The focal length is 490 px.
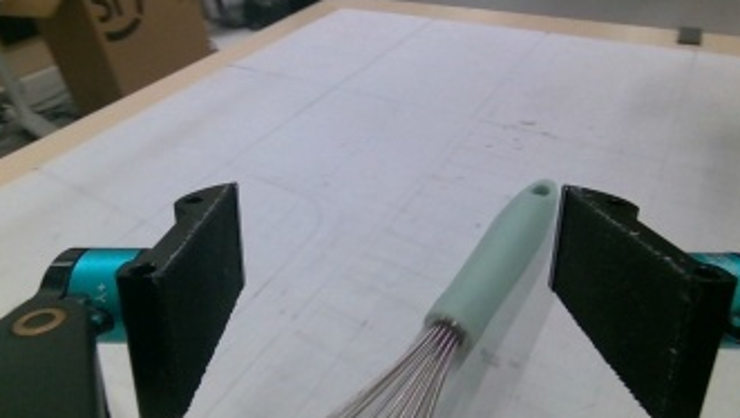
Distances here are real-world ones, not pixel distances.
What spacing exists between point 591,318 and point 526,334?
0.127m

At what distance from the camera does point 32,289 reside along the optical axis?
0.253 metres

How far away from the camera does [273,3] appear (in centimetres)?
230.9

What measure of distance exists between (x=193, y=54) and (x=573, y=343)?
6.628ft

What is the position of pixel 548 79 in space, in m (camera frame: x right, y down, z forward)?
(0.149, -0.109, 0.407)

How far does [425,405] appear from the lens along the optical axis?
190 millimetres

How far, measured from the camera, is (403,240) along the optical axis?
0.266 metres

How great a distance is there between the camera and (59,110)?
187.3 cm

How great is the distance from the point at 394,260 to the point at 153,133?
23.7 centimetres

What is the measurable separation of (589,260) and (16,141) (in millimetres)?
2080

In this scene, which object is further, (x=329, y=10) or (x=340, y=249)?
(x=329, y=10)

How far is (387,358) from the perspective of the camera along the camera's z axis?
0.210 metres

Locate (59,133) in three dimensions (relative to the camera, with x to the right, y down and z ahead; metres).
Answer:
(-0.285, -0.070, 0.429)

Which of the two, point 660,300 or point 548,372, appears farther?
point 548,372

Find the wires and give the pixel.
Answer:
[392, 399]

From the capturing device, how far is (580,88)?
0.392 metres

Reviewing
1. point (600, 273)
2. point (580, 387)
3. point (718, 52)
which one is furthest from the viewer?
point (718, 52)

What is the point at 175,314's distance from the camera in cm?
7.3
